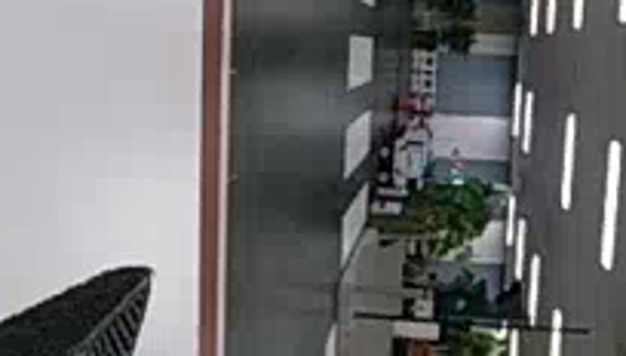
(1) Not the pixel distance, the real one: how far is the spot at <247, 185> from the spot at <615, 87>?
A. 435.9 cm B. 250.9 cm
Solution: A
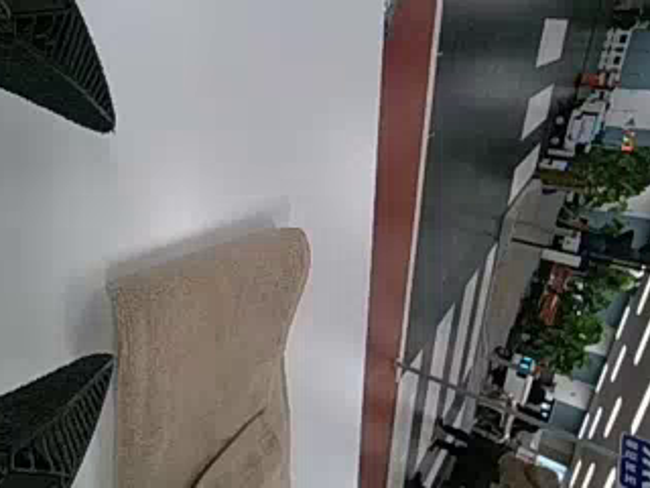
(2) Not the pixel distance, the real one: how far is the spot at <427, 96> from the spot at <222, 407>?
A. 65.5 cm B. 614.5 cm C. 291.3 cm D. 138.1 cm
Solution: C
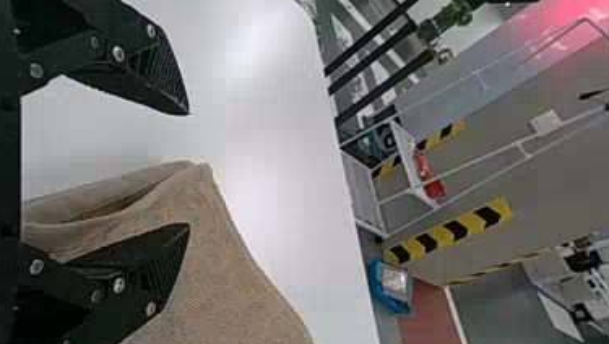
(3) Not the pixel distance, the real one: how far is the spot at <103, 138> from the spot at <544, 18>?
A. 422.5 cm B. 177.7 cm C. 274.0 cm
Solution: C
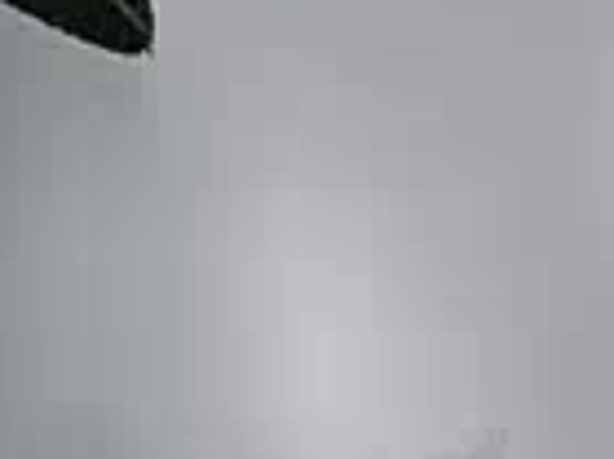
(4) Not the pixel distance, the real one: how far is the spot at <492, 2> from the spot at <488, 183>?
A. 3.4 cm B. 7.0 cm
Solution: B
